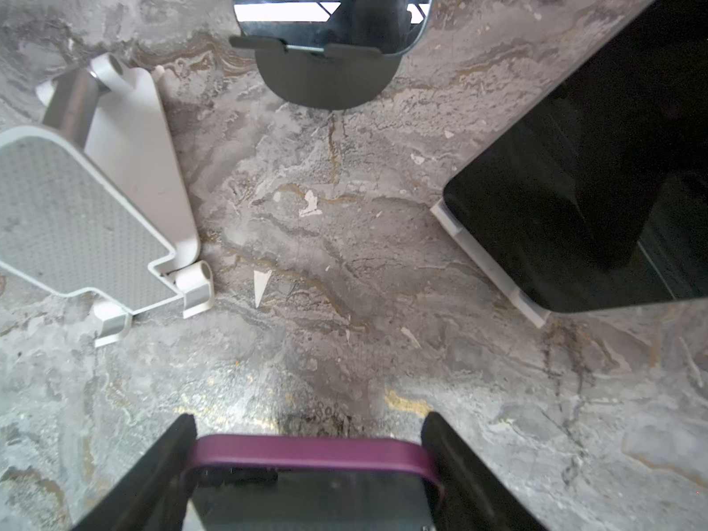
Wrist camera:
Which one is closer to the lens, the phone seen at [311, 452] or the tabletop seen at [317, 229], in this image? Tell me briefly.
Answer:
That would be the phone.
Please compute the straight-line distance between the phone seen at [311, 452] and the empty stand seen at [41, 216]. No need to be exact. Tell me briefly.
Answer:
Straight line: 12 cm.
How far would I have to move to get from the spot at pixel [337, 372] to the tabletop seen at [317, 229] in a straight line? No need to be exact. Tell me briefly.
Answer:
Around 7 cm, point to point.
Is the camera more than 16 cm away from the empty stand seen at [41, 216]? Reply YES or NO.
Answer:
NO.
